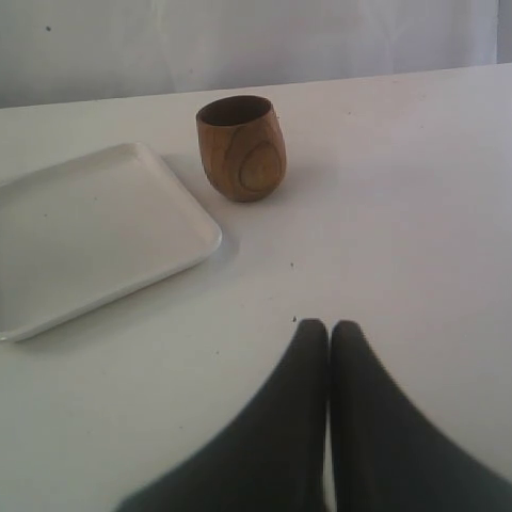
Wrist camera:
How wide is the wooden cup where the fingers would close on it? Roughly 7.8 cm.
what's the real distance the white tray located at 96,226 to the wooden cup located at 239,130 Close to 16.1 cm.
